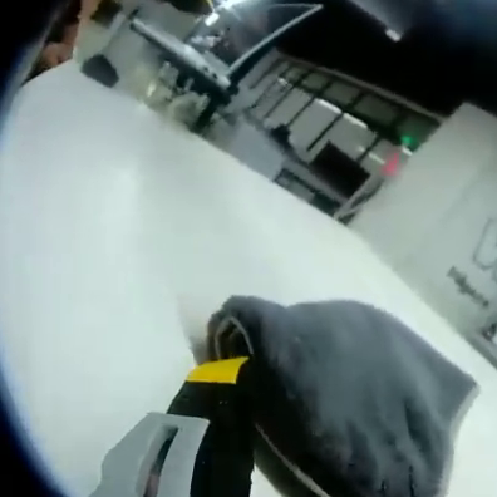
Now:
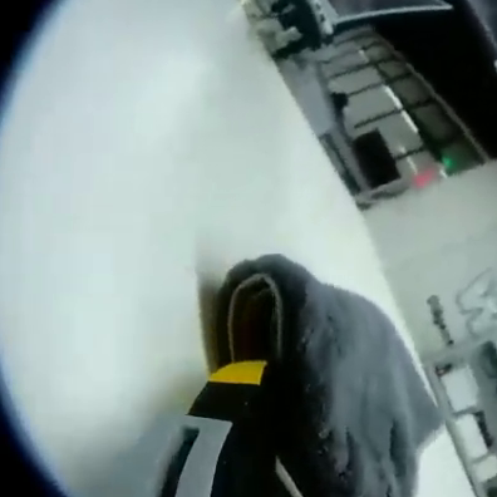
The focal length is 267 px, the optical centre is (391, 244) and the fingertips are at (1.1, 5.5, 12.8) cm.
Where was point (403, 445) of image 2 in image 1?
[423, 421]
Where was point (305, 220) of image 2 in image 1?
[281, 257]
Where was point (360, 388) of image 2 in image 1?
[356, 381]
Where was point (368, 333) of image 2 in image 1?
[354, 332]
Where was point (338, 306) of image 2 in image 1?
[307, 320]
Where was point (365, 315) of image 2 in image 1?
[347, 317]
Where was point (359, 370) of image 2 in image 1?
[351, 367]
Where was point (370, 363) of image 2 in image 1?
[365, 357]
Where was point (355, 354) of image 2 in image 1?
[341, 355]
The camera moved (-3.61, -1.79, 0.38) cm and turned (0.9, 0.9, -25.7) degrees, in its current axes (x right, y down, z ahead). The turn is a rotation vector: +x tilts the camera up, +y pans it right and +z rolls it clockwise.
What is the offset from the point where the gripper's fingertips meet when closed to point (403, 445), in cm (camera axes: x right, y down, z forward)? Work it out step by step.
Same point in image 1: (423, 421)
Lens distortion: too large to triangulate
Estimated depth ≈ 13.2 cm
Right of the camera ≈ 0.7 cm
Down from the camera ≈ 12.6 cm
Offset = (right, down, depth) − fingertips = (0.7, 12.6, 13.2) − (1.1, 5.5, 12.8) = (-0.4, 7.1, 0.4) cm
If I closed now, would that point be between the fingertips? no
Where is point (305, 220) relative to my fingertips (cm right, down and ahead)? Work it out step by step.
Same point in image 1: (281, 257)
Lens distortion: too large to triangulate
Estimated depth ≈ 33.0 cm
Right of the camera ≈ -11.1 cm
Down from the camera ≈ -3.1 cm
Offset = (right, down, depth) − fingertips = (-11.1, -3.1, 33.0) − (1.1, 5.5, 12.8) = (-12.2, -8.6, 20.2) cm
If I closed now, would that point be between the fingertips? no
